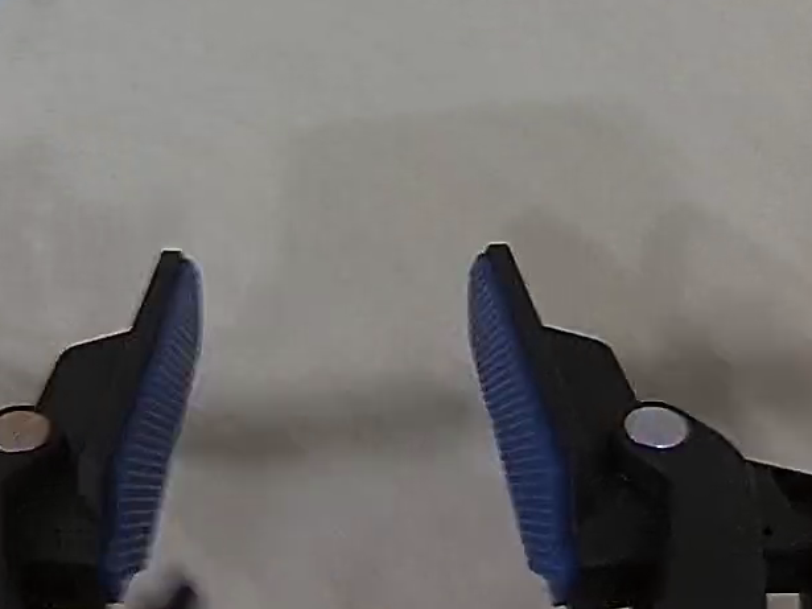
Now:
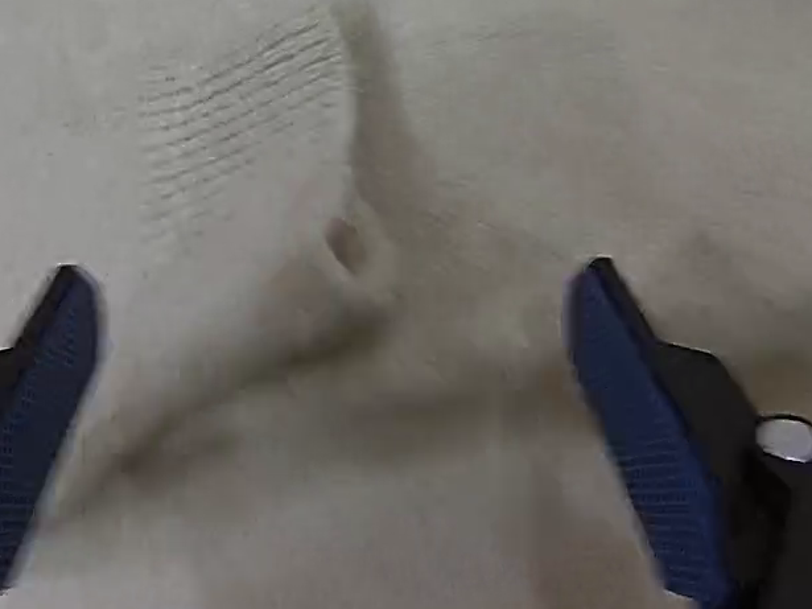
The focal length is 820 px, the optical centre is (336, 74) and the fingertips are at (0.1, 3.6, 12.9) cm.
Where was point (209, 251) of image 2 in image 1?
[416, 190]
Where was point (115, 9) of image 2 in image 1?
out of view
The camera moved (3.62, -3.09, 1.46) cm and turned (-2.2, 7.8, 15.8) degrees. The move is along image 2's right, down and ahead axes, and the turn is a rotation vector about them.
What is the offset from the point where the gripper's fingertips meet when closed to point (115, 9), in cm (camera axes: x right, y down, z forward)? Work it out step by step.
In image 1: out of view, so can't triangulate
Depth ≈ 26.2 cm
Right of the camera ≈ -7.3 cm
Down from the camera ≈ -2.1 cm
From the fingertips = (right, down, depth) - fingertips = (-7.3, -2.1, 26.2) - (0.1, 3.6, 12.9) = (-7.4, -5.7, 13.3) cm
Between the fingers? no
